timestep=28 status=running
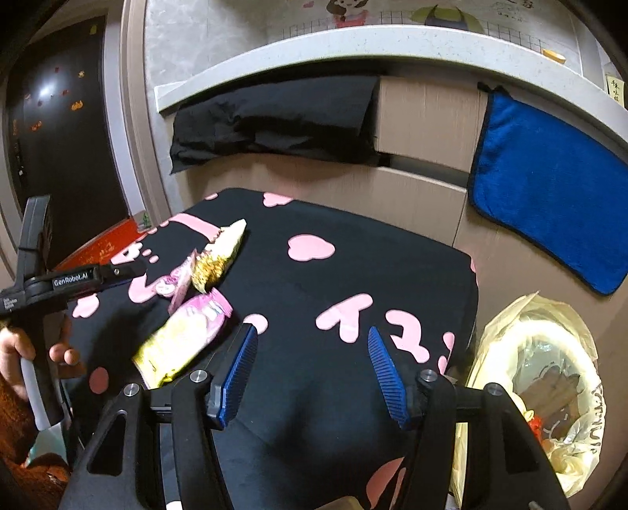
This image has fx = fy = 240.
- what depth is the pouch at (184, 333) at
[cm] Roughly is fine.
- That's 22 centimeters.
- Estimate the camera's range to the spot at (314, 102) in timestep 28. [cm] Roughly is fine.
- The depth is 32 centimeters.
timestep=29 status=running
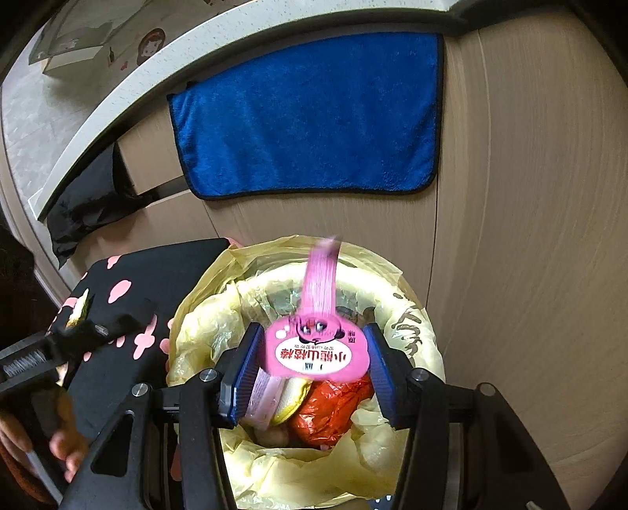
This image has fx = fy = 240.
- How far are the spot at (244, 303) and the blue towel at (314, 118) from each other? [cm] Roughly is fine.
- Estimated: 23 centimeters.
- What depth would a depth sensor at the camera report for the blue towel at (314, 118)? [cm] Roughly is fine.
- The camera is 26 centimeters from the blue towel at (314, 118).
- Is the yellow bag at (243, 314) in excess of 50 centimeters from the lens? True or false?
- False.
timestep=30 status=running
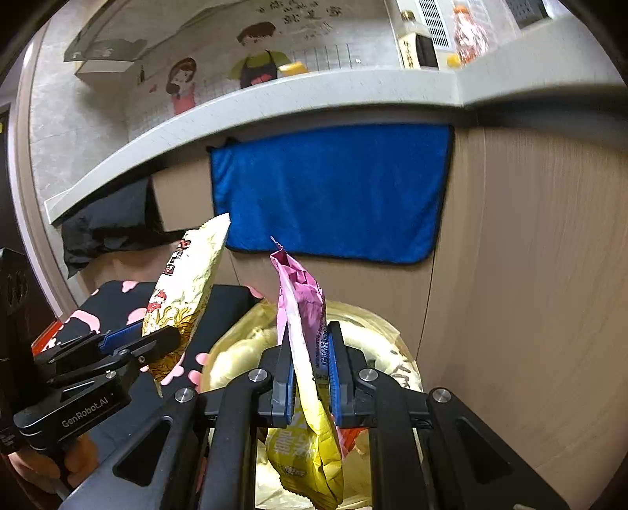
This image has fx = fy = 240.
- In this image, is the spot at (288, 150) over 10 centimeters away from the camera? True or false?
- True.
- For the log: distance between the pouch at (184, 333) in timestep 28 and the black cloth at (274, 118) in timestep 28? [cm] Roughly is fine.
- My estimate is 37 centimeters.
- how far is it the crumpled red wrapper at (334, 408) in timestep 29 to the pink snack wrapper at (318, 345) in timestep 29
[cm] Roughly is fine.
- Straight line: 17 centimeters.
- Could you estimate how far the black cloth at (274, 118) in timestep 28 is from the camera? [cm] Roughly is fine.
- Approximately 37 centimeters.
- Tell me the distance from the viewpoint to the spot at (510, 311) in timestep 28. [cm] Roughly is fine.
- Roughly 20 centimeters.
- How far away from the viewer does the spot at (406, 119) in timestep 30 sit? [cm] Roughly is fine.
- It's roughly 27 centimeters from the lens.
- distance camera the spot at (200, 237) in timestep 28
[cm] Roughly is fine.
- The depth is 42 centimeters.
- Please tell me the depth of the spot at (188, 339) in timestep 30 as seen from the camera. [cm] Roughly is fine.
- About 17 centimeters from the camera.
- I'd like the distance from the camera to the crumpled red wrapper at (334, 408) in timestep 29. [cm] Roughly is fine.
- 22 centimeters, roughly.
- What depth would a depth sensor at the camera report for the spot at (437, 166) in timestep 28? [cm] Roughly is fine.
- Around 31 centimeters.
